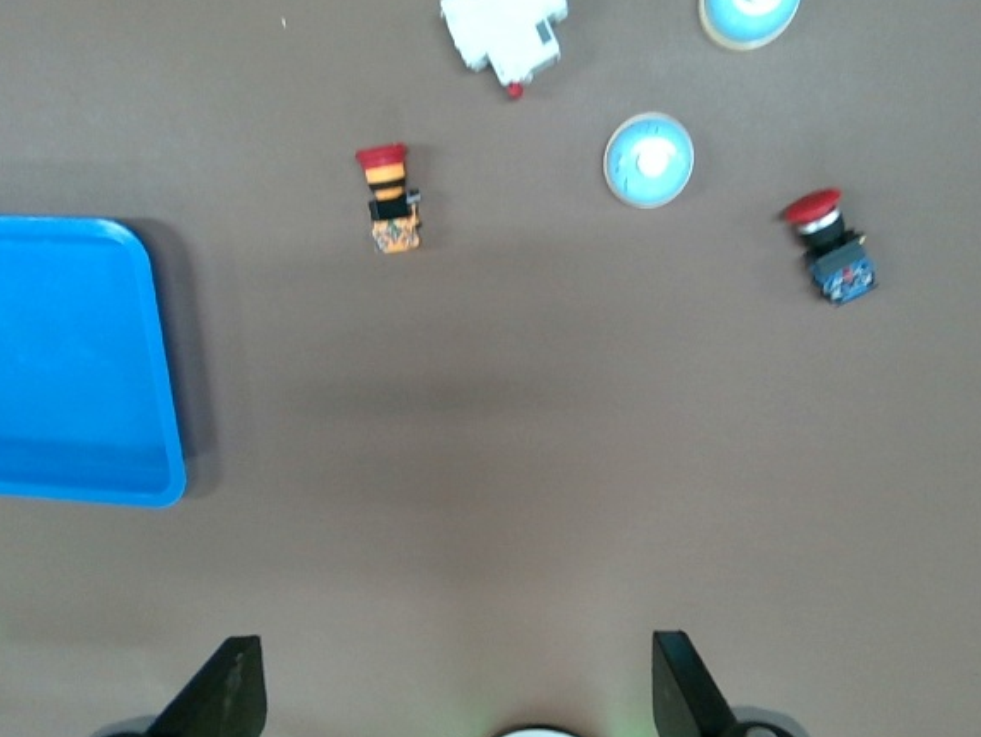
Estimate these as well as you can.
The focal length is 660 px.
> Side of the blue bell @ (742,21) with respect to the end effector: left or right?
right
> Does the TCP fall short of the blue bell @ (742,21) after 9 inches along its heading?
Yes
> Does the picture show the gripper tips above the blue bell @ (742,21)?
No
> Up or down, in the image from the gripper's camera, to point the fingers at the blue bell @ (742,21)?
up
